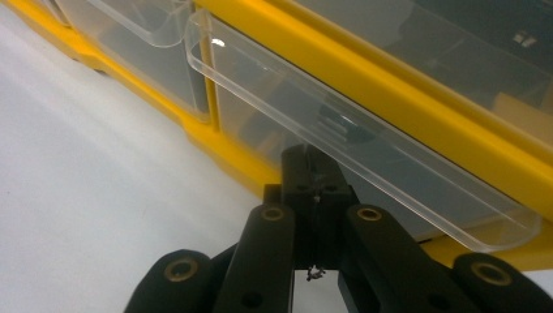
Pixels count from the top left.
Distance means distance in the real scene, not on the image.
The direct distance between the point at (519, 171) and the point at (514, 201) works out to 0.5 inches.
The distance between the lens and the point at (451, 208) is 3.4 inches.
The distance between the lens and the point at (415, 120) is 2.9 inches.
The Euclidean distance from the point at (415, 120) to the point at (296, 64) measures 1.4 inches.
